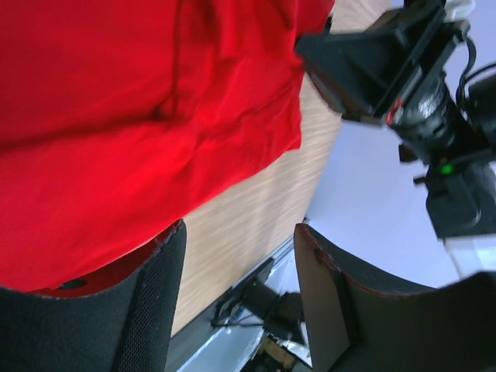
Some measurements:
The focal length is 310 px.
the red cloth at (142, 106) ahead of fingertips along the tool axis ... 3 in.
left or right from the fingertips to the red cloth at (142, 106) ... Left.
